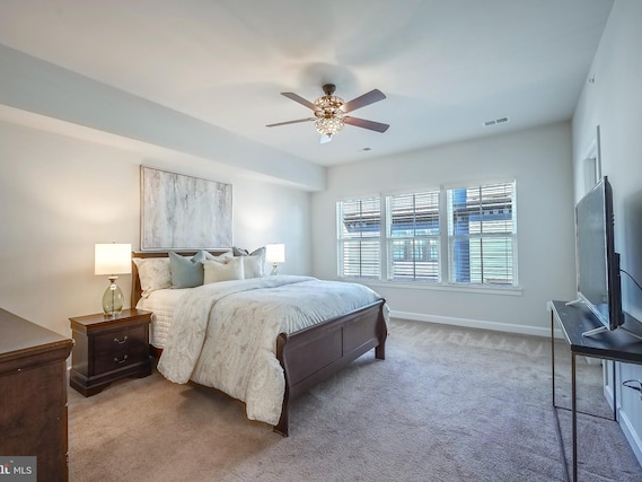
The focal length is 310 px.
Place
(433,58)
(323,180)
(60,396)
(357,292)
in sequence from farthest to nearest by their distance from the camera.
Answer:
(323,180), (357,292), (433,58), (60,396)

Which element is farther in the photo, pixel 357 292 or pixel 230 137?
pixel 230 137

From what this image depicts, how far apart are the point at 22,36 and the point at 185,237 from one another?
2374 millimetres

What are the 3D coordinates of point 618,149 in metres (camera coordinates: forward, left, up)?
(2.11, -2.00, 0.61)

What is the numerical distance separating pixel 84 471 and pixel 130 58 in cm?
290

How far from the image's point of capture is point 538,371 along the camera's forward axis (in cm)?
307

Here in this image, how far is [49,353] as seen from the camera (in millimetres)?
1222

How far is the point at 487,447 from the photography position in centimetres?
195

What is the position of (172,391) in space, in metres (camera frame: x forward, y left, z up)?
(2.74, 1.31, -1.32)

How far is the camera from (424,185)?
5.13 meters

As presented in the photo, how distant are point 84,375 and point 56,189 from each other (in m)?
1.78

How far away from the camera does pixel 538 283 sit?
4.24 metres

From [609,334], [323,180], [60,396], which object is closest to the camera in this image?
[60,396]

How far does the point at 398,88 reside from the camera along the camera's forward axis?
10.2ft

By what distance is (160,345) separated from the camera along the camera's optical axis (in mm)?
3107

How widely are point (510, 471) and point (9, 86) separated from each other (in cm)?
432

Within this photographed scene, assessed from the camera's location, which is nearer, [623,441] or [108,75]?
[623,441]

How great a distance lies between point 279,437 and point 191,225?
2988 mm

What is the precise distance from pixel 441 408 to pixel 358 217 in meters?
3.94

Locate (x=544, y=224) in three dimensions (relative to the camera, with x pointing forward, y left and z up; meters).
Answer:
(4.22, -3.00, 0.23)

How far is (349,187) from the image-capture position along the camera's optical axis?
599 centimetres

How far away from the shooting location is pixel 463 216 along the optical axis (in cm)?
483

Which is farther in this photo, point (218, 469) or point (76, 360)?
point (76, 360)
